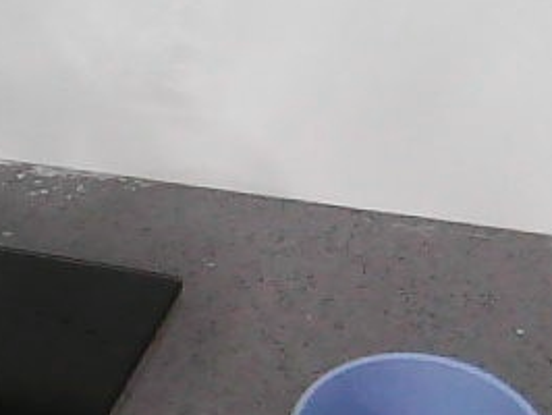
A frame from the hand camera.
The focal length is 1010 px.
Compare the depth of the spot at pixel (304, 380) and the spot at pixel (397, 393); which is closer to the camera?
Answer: The spot at pixel (397, 393)
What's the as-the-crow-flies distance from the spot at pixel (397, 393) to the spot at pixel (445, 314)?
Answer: 7.3 inches
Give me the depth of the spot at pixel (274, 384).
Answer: 20.0 inches
